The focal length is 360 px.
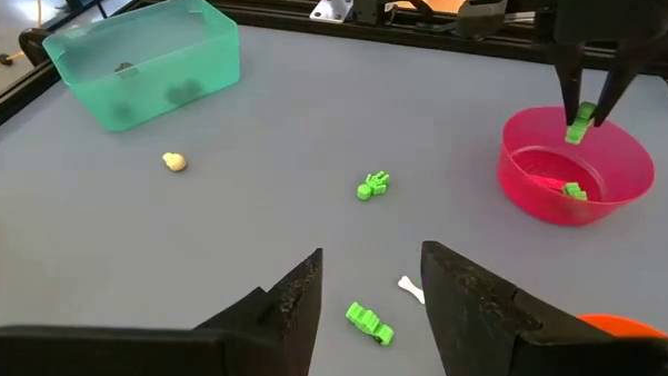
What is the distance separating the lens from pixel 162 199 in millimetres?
332

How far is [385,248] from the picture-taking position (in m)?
0.30

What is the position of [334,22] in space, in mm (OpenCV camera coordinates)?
(0, -234, 514)

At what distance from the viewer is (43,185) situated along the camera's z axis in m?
0.34

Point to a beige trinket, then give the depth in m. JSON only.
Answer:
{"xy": [173, 160], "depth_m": 0.347}

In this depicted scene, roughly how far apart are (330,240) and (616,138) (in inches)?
10.75

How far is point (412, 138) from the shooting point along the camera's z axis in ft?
1.25

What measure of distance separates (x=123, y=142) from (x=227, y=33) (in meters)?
0.17

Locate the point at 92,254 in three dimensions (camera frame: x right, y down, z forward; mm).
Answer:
(-202, 55, 294)

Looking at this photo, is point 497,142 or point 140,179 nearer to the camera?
point 140,179

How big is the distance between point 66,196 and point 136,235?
9.4 cm

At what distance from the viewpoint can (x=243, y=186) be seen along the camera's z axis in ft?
1.12

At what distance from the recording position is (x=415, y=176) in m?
0.35

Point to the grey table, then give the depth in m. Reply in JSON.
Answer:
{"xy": [303, 125], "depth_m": 0.396}

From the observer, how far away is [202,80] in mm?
420

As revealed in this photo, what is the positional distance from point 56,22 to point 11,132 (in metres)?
2.73

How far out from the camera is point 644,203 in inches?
12.77

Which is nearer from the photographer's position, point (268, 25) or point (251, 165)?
point (251, 165)

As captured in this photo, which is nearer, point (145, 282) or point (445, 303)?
point (445, 303)

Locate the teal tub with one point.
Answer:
(138, 59)
